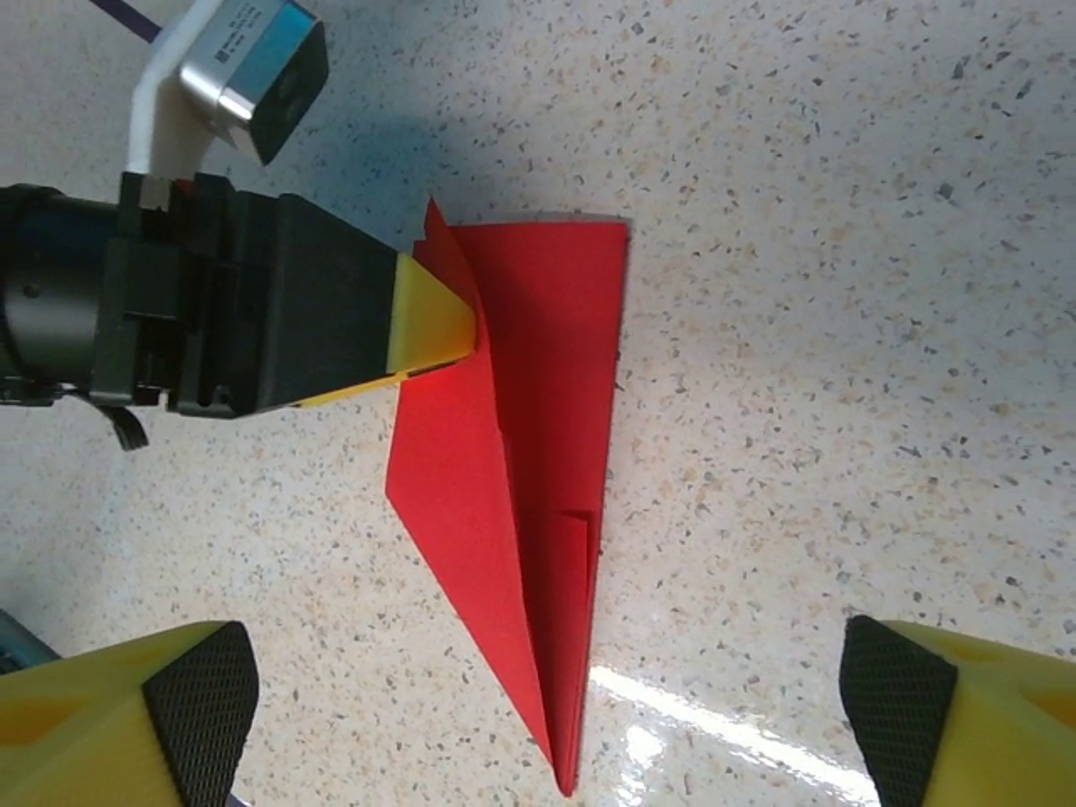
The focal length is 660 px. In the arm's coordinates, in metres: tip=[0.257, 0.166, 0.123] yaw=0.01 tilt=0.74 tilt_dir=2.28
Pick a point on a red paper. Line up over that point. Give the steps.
Red paper: pixel (501, 432)
Going straight down, the gripper lands at: (749, 554)
Gap right in the picture: about -0.081 m
Gap up in the picture: about 0.038 m
Picture right, in the arm's axes = (cos(yaw), sin(yaw)) = (cos(0.01), sin(0.01)) = (1.000, 0.010)
Picture up, in the arm's axes = (-sin(yaw), cos(yaw)) = (-0.010, 1.000)
Move = gap right * picture right + gap up * picture up = -0.081 * (1.000, 0.010) + 0.038 * (-0.010, 1.000) = (-0.081, 0.037) m
Target = tip + move = (0.257, 0.166) + (-0.081, 0.037) = (0.176, 0.203) m
Length of the move = sqrt((-0.081)^2 + 0.037^2) = 0.089 m
Lined up already (within 0.02 m)? 0.089 >= 0.02, so no
